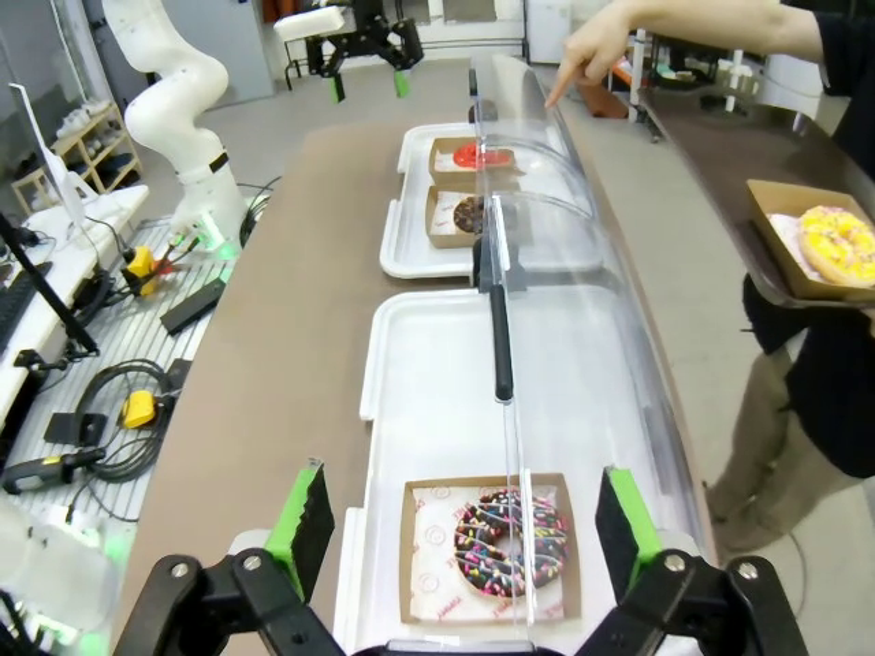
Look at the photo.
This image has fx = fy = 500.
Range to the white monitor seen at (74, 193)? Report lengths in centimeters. Around 84.7 cm
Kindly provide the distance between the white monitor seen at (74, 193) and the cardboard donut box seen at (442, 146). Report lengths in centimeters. Around 81.1 cm
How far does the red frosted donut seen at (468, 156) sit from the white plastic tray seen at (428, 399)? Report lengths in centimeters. Around 47.3 cm
